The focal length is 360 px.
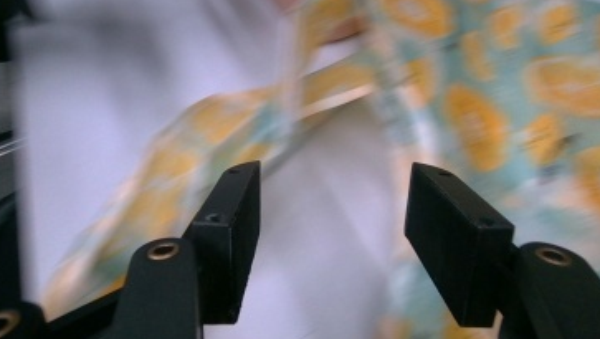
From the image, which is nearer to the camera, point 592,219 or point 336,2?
point 592,219

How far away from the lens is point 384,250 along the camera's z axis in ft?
0.536

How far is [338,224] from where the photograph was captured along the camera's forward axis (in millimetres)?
174

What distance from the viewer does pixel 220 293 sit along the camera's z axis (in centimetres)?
7.2

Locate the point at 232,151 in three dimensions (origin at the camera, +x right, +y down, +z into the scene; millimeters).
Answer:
(-39, -11, 208)

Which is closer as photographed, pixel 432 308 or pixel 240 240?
pixel 240 240

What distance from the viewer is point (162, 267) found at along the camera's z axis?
0.204 feet

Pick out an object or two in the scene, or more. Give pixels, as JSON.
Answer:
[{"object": "bag", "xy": [528, 88]}]

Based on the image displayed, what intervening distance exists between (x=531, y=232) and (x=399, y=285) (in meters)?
0.062

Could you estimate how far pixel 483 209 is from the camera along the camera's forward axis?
7.7 cm

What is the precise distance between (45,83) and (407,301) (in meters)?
0.290

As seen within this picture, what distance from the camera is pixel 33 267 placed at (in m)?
0.187

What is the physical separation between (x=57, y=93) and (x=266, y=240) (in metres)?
0.203

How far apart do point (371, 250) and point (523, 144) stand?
0.303ft

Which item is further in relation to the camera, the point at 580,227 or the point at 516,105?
the point at 516,105

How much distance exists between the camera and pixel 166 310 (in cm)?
5.3

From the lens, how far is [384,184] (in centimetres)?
18.2

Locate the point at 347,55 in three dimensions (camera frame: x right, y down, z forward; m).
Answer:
(0.032, -0.076, 0.236)
